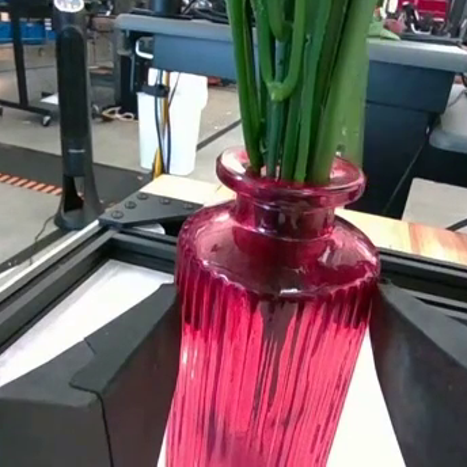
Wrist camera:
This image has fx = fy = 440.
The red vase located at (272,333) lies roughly 0.014 m from the fingertips.
